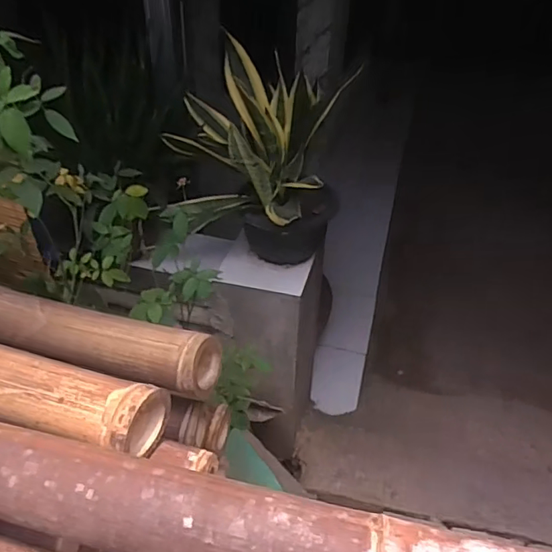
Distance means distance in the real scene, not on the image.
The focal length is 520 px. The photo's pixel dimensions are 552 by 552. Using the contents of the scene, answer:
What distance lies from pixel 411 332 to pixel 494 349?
357 mm

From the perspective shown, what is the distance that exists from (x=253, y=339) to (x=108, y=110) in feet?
2.219

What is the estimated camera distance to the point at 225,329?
1430 millimetres

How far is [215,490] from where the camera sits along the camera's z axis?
0.423 m

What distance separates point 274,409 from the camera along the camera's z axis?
5.160 feet

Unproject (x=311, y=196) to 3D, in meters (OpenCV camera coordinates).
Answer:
(0.089, -0.202, 1.323)

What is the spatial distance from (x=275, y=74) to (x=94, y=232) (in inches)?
21.22

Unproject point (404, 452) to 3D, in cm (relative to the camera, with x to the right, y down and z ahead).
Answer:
(41.5, 56.9, 167.8)

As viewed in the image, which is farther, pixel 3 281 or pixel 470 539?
pixel 3 281

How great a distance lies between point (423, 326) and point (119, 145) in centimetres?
165.0

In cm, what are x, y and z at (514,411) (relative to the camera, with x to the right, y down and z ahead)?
(92.9, 52.8, 202.7)

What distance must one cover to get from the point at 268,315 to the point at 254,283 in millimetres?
118

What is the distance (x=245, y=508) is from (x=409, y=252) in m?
2.424

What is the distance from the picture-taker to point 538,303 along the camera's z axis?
8.158 ft

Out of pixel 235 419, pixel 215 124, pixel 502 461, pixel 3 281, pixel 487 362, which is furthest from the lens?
pixel 487 362

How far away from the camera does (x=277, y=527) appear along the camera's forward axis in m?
0.396

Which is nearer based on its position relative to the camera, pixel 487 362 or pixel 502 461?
pixel 502 461

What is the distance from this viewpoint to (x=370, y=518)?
405mm

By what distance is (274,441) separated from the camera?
1.586m

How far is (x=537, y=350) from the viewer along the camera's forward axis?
2257 mm

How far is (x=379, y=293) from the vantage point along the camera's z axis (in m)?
2.587

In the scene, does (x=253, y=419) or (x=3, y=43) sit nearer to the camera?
(x=3, y=43)

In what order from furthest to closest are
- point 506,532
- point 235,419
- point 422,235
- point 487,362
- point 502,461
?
point 422,235
point 487,362
point 502,461
point 506,532
point 235,419
